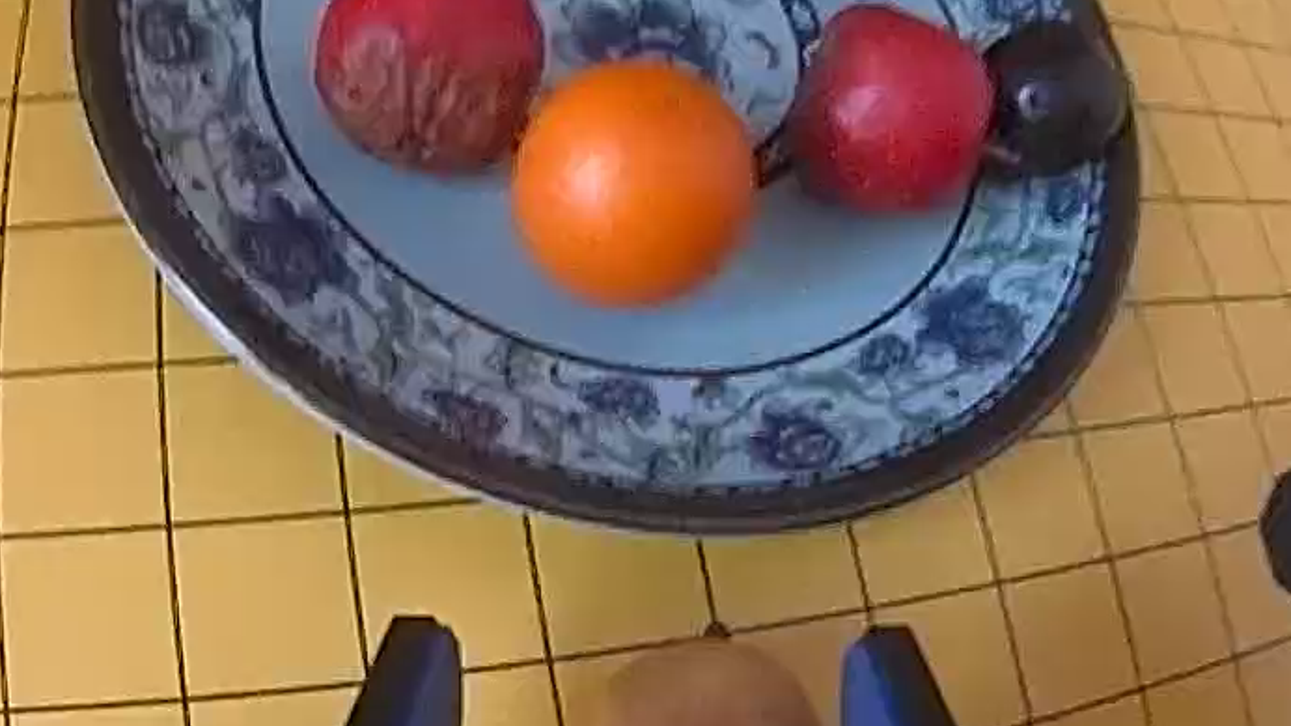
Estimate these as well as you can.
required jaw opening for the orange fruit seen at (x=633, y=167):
31 millimeters
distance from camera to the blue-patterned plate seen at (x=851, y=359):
167 millimeters
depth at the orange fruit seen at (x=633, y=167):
134 millimeters
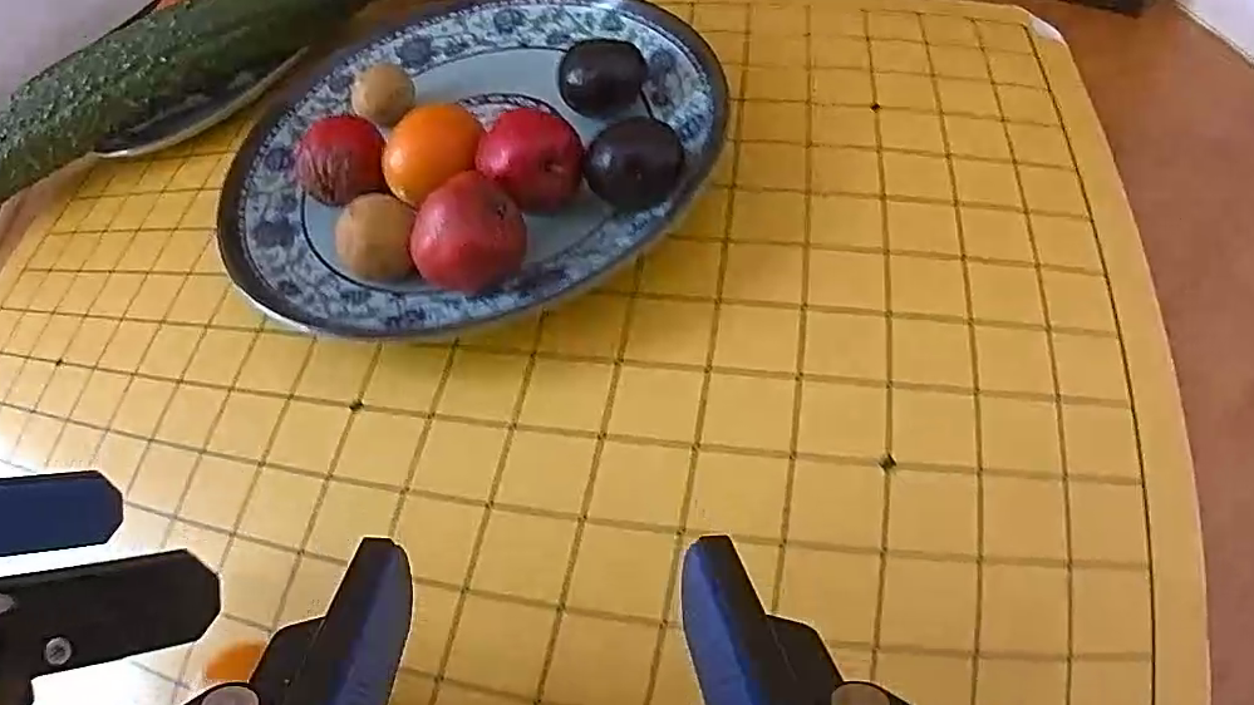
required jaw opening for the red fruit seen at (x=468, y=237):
32 millimeters
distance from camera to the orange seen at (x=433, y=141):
224 millimeters
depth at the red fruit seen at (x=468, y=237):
200 millimeters
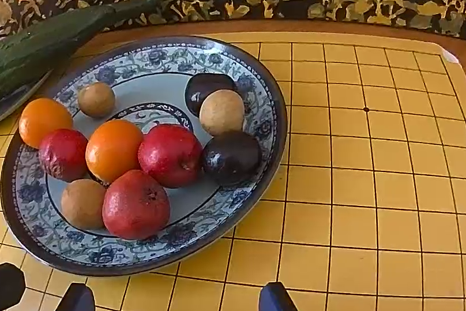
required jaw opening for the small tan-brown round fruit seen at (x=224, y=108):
23 millimeters
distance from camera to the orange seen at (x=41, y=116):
204 millimeters
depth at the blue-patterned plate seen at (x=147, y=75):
240 millimeters
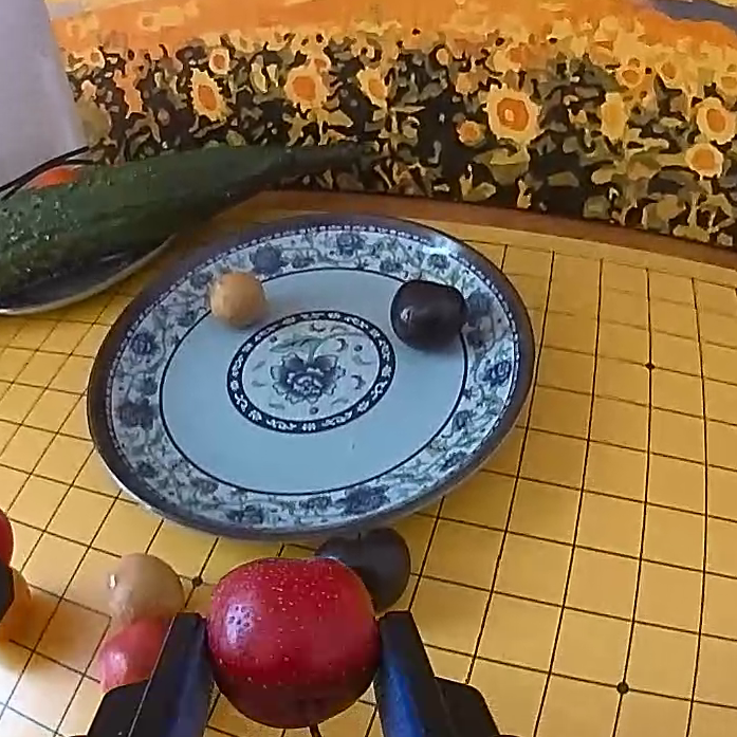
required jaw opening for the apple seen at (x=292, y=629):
29 millimeters
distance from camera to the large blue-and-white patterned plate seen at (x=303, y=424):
243 millimeters
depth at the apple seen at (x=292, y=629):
103 millimeters
